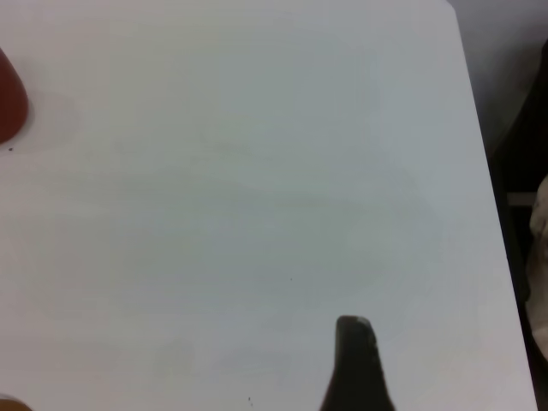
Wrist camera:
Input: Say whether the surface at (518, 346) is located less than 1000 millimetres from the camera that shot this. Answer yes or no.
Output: Yes
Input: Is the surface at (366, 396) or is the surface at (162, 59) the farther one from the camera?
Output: That would be the surface at (162, 59).
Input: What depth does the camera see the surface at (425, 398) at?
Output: 427 millimetres.
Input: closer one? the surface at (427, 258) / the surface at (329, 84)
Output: The surface at (427, 258) is in front.
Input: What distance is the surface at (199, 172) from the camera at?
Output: The camera is 519 millimetres from the surface at (199, 172).
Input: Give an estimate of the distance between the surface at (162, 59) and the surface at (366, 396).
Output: ~556 millimetres
